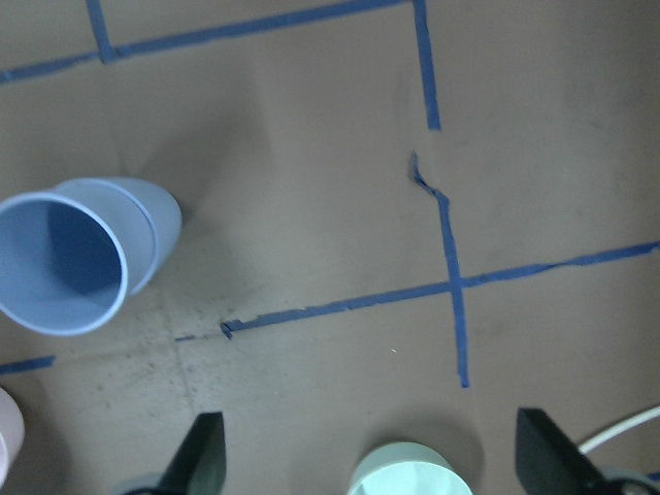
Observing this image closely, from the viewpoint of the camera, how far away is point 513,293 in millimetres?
415

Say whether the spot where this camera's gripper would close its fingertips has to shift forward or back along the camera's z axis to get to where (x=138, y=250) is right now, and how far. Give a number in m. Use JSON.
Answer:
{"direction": "forward", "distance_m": 0.128}

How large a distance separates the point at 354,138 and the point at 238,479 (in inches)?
13.14

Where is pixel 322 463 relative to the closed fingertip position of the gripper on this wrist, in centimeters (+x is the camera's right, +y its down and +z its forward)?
(-2.4, 14.8, 29.1)

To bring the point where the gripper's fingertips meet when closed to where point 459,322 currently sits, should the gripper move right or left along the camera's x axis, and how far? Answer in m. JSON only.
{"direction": "right", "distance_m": 0.098}

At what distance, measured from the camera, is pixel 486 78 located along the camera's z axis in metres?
0.372

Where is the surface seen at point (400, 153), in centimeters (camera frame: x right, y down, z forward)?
(5.2, -7.3, 38.4)

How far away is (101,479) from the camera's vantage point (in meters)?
0.448

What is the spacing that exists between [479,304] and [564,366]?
0.338 ft

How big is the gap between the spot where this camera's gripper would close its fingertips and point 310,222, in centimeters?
25.0

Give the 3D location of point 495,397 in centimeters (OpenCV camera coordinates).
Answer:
(14.7, 14.1, 43.9)

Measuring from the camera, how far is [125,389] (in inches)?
16.79

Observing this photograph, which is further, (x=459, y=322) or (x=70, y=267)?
(x=459, y=322)

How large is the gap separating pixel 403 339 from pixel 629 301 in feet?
0.663

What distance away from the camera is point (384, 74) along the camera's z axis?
0.369 meters

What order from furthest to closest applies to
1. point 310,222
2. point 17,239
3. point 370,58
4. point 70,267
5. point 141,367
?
point 141,367 → point 310,222 → point 370,58 → point 70,267 → point 17,239

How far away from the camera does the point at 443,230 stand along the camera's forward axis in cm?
40.0

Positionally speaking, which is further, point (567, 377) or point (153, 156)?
point (567, 377)

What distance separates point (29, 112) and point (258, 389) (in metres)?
0.294

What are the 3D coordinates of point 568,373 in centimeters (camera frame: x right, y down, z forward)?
(21.2, 11.9, 43.5)

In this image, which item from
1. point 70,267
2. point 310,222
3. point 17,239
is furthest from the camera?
point 310,222

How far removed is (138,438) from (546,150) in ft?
1.439

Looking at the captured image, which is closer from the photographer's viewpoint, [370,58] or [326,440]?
[370,58]

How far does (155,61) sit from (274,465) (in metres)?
0.368

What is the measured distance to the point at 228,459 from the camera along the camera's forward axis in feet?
1.466

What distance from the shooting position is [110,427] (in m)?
0.435

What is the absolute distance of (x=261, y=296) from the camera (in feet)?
1.343
